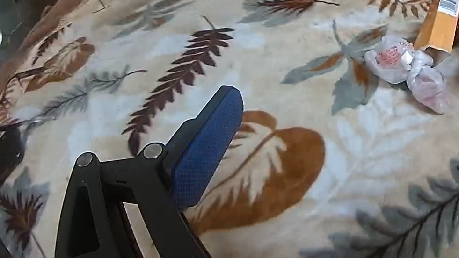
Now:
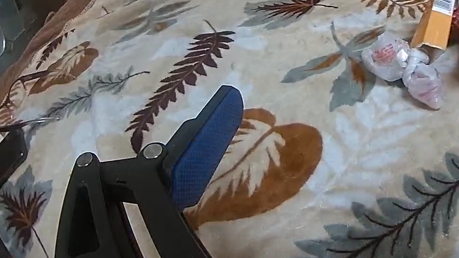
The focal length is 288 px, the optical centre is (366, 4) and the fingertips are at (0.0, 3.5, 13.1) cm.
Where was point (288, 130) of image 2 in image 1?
[289, 134]
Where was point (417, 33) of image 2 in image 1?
[421, 34]
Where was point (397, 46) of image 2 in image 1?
[402, 49]
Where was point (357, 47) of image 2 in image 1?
[359, 47]
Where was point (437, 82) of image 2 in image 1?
[442, 86]
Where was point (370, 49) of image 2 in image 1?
[374, 51]
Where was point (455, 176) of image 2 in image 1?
out of view
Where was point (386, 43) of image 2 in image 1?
[391, 45]
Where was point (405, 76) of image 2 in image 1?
[409, 79]
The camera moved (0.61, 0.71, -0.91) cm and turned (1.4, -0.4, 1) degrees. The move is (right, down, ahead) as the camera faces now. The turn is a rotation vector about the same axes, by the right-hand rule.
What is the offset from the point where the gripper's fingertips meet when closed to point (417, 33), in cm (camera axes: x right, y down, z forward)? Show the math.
Same point in image 1: (421, 34)
Lens distortion: small
Without the rotation = (421, 34) rotated by (-1.4, 0.4, -1) degrees = (424, 40)
Disparity in x = 424 - 417 = 7 px, too small to triangulate
Depth ≈ 31.2 cm
Right of the camera = (x - centre x) × depth / focal length = (417 - 366) × 31.2 / 288 = 5.5 cm
Down from the camera = (y - centre y) × depth / focal length = (33 - 4) × 31.2 / 288 = 3.1 cm
From the fingertips = (right, down, depth) - fingertips = (5.5, 3.1, 31.2) - (0.0, 3.5, 13.1) = (5.5, -0.4, 18.1) cm
Between the fingers? no
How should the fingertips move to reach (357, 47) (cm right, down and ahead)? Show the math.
Same point in image 1: (359, 47)
Lens distortion: small
Without the rotation = (359, 47) rotated by (-1.4, 0.4, -1) degrees = (362, 54)
Disparity in y = 54 - 47 = 7 px, too small to triangulate
Depth ≈ 34.5 cm
Right of the camera = (x - centre x) × depth / focal length = (357 - 366) × 34.5 / 288 = -1.1 cm
Down from the camera = (y - centre y) × depth / focal length = (47 - 4) × 34.5 / 288 = 5.2 cm
From the fingertips = (right, down, depth) - fingertips = (-1.1, 5.2, 34.5) - (0.0, 3.5, 13.1) = (-1.1, 1.7, 21.4) cm
Between the fingers? no
